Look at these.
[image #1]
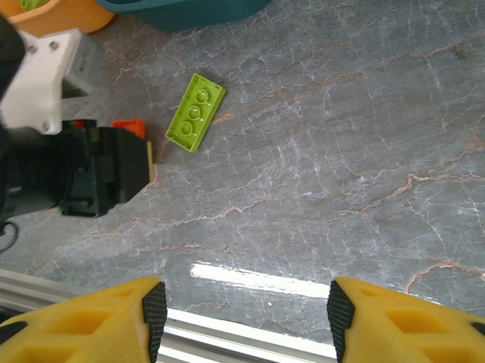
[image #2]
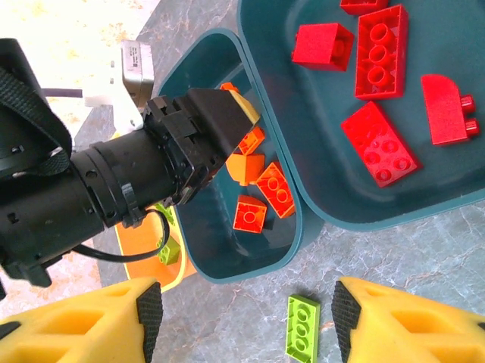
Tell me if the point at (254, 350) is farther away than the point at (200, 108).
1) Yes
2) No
1
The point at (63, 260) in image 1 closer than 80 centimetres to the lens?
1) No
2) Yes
2
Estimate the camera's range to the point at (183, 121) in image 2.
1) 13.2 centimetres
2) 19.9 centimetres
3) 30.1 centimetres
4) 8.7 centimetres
2
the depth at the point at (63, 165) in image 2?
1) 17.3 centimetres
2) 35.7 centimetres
1
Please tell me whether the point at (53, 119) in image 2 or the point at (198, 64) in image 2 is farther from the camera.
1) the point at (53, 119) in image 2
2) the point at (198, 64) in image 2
2
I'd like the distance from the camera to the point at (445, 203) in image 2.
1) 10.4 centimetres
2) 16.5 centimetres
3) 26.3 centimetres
2
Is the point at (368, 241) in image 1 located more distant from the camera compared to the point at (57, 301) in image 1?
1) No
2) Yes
1
